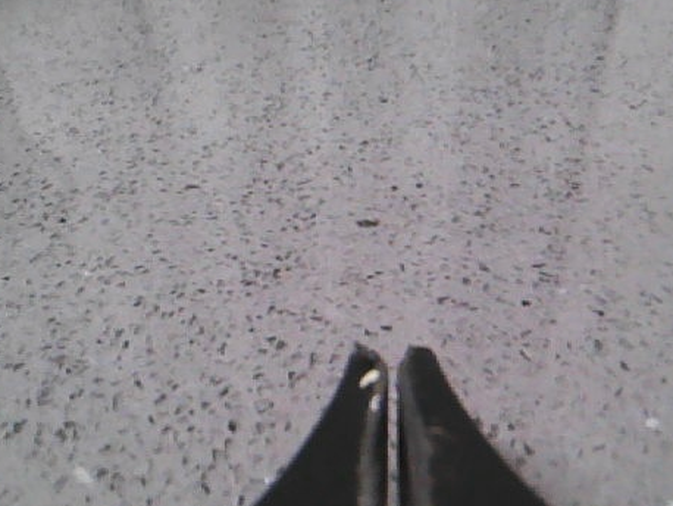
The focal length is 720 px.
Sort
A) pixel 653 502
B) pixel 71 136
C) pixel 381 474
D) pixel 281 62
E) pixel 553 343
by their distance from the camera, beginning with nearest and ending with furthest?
1. pixel 381 474
2. pixel 653 502
3. pixel 553 343
4. pixel 71 136
5. pixel 281 62

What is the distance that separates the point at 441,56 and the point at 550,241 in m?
0.11

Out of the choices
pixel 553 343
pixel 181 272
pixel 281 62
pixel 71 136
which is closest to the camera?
pixel 553 343

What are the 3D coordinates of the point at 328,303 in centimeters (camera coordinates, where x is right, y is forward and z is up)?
(-0.2, 18.1, -1.3)

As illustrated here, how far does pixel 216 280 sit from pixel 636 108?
6.05 inches

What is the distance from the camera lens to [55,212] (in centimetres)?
21.2

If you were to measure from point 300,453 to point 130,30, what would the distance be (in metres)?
0.25

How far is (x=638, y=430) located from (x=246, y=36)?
8.37 inches

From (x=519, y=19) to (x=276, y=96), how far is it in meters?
0.11

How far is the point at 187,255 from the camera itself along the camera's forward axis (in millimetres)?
197

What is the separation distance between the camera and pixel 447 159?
0.730 feet

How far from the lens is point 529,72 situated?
260 millimetres

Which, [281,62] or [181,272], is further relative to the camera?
[281,62]

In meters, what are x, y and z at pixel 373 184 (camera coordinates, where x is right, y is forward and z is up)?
(0.011, 0.215, 0.021)

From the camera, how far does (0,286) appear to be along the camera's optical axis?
19.2cm

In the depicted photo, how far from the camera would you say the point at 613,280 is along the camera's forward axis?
0.594 ft

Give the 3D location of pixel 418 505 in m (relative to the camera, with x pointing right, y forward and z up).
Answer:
(0.010, 0.093, -0.032)

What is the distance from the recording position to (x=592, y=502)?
0.14 m

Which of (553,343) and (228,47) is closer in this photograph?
(553,343)

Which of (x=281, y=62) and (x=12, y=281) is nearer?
(x=12, y=281)

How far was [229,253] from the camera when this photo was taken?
0.20 metres

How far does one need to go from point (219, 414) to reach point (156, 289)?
43 millimetres

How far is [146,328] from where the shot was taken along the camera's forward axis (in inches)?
7.02
